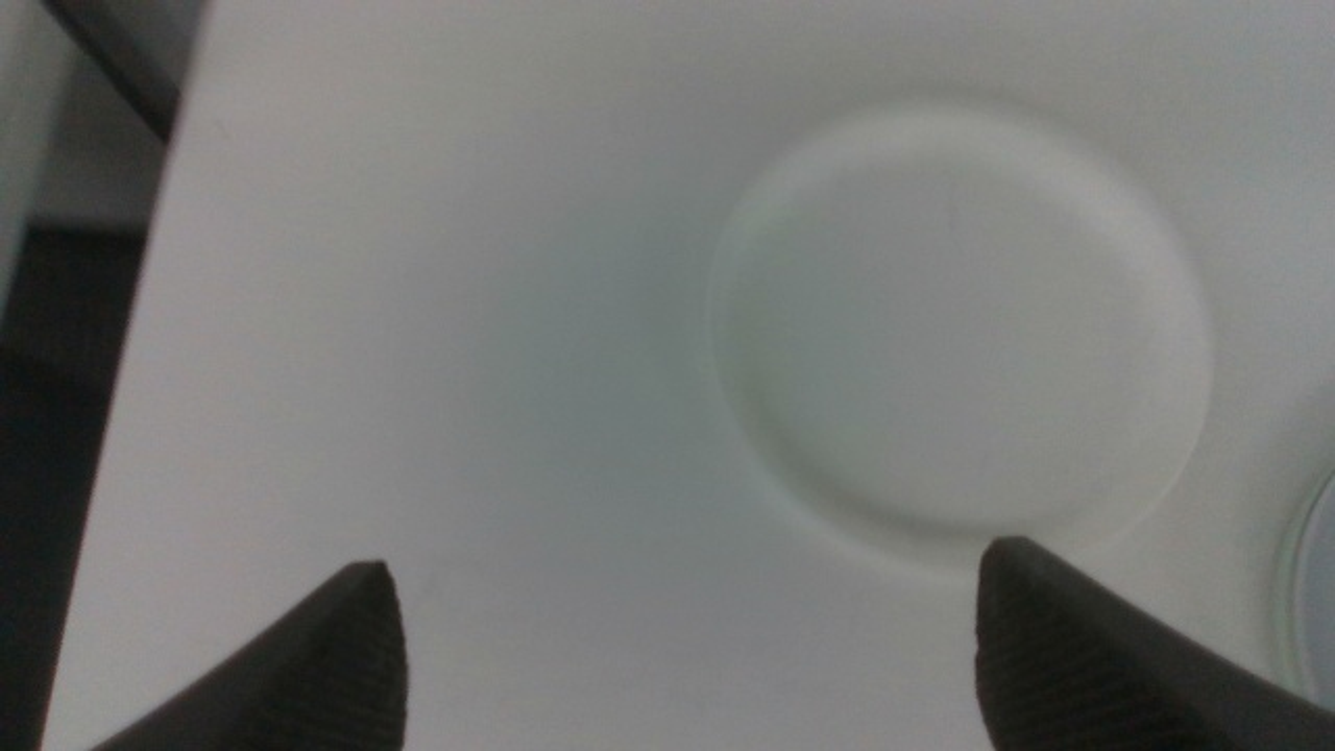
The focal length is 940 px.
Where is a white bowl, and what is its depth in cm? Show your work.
Location: (960, 345)
Edges: (710, 333), (1210, 333)
Apparent size = 1210 − 710 = 500 px
Actual size ≈ 19.0 cm
Depth = focal length × actual size ÷ apparent size = 940 × 19.0 ÷ 500 = 35.7 cm
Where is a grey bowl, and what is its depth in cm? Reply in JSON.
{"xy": [1315, 591], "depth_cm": 34.0}
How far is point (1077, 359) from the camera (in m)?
0.363
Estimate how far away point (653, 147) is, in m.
0.383
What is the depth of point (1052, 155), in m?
0.388
